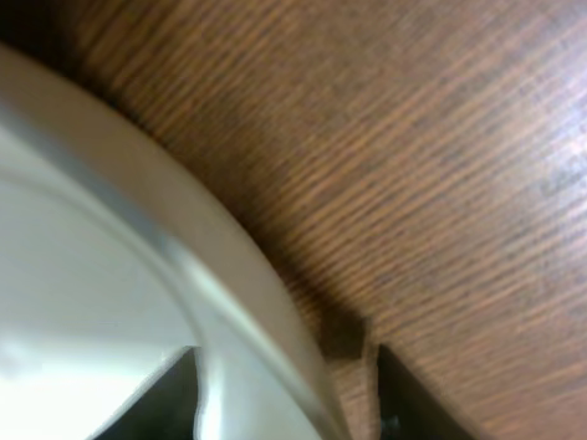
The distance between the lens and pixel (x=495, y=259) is 8.9 centimetres.
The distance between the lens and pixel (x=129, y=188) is 7.5 centimetres.
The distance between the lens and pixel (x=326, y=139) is 8.2 centimetres.
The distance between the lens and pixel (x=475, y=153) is 7.9 centimetres.
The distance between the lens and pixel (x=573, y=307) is 9.2 centimetres.
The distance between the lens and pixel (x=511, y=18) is 6.9 centimetres.
